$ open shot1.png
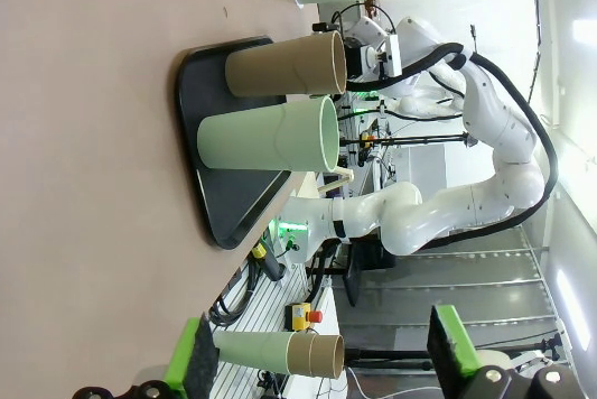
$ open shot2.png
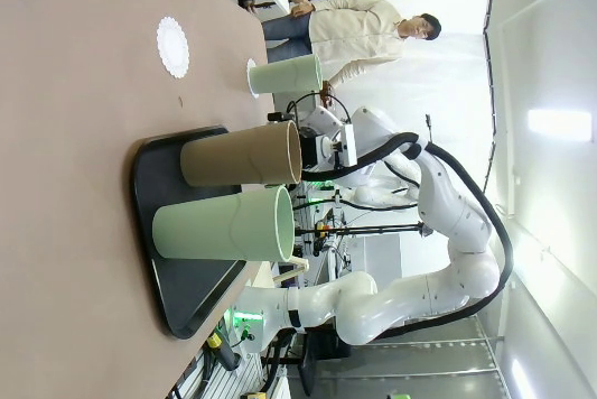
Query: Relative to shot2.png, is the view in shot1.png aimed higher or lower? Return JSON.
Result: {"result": "lower"}
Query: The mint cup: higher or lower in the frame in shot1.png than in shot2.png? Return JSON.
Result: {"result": "higher"}
